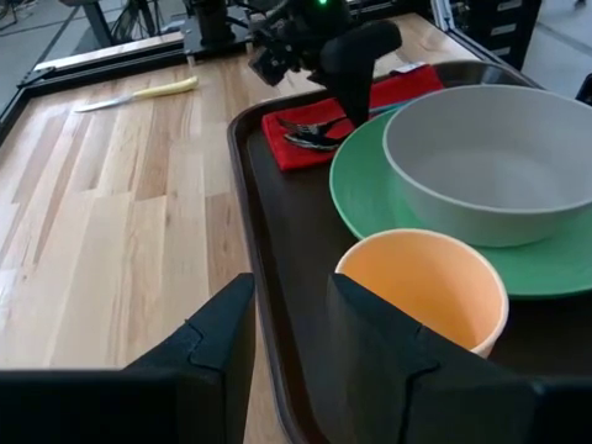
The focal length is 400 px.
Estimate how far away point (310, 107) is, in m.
0.52
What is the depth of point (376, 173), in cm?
40.2
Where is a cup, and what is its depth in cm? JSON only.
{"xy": [424, 284], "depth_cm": 25.2}
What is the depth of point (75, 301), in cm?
36.9
